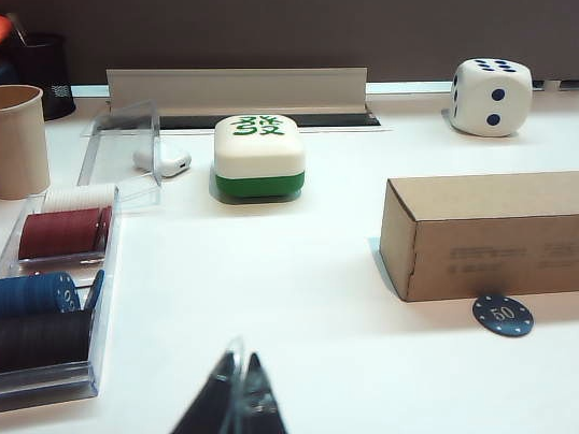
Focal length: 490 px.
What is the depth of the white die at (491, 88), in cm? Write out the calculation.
Real size ≈ 10.0 cm
Edges: (487, 135), (495, 59)
Size in pixels = √((495 - 487)² + (135 - 59)²) = 76 px
Depth = focal length · real size / size in pixels = 490 · 10.0 / 76 = 64.5 cm
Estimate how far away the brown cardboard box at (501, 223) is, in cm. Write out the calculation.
Real size ≈ 8.7 cm
Edges: (499, 175), (504, 293)
Size in pixels = √((504 - 499)² + (293 - 175)²) = 118 px
Depth = focal length · real size / size in pixels = 490 · 8.7 / 118 = 36.1 cm
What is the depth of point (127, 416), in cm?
26.4
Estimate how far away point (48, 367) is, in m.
0.258
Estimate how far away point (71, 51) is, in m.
0.686
